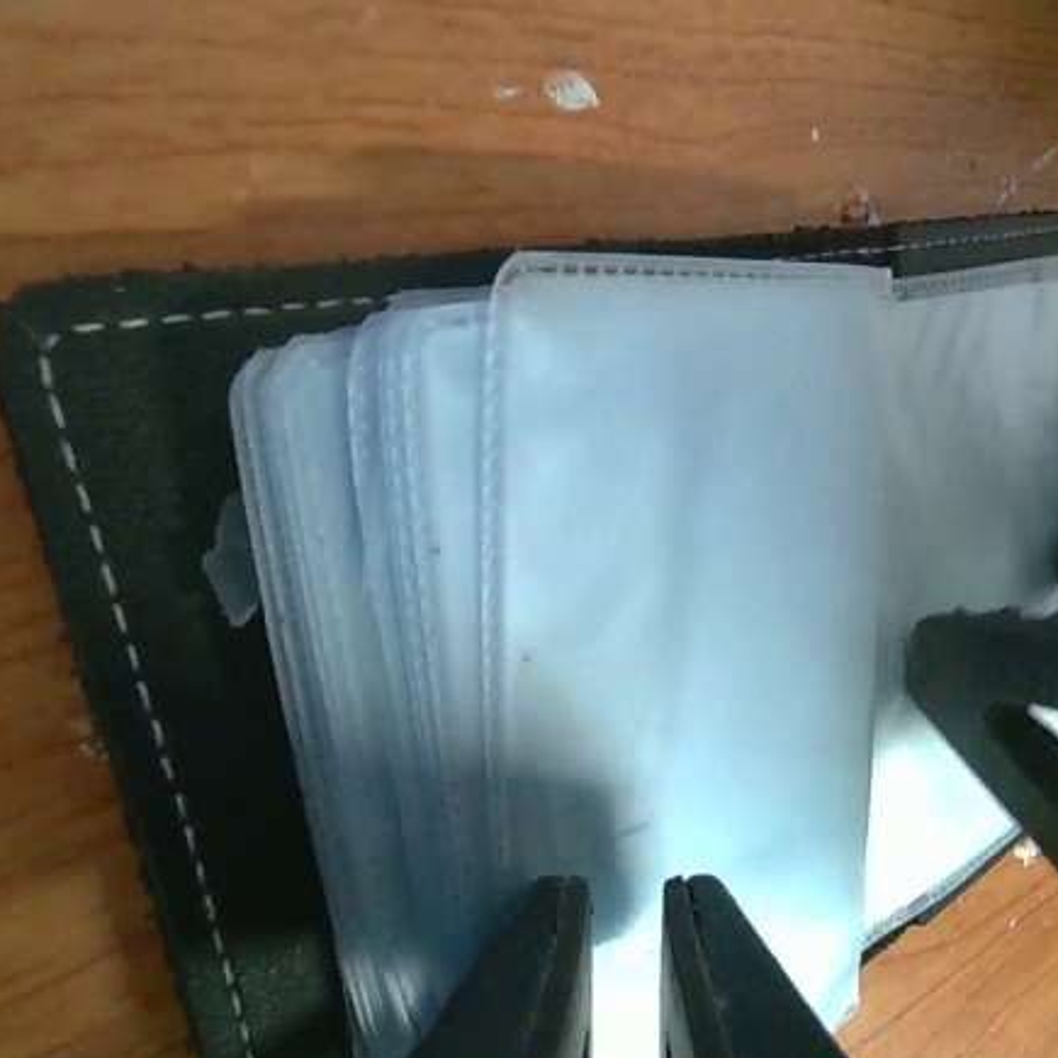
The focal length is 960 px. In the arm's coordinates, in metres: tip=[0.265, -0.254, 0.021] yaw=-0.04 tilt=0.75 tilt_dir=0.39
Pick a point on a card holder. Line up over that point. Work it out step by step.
Card holder: pixel (103, 609)
Where the gripper would land: (620, 935)
Error right in the image ≈ -0.042 m
Error up in the image ≈ 0.036 m
Image right, in the arm's axes = (cos(yaw), sin(yaw)) = (cos(-0.04), sin(-0.04)) = (0.999, -0.040)
Image up, in the arm's axes = (-sin(yaw), cos(yaw)) = (0.040, 0.999)
Move = error right × image right + error up × image up = -0.042 × (0.999, -0.040) + 0.036 × (0.040, 0.999) = (-0.041, 0.038) m
New position = tip + move = (0.265, -0.254) + (-0.041, 0.038) = (0.224, -0.216) m
Length of the move = √((-0.041)² + 0.038²) = 0.056 m
Lined up before the move (within 0.02 m)? 0.056 ≥ 0.02, so no
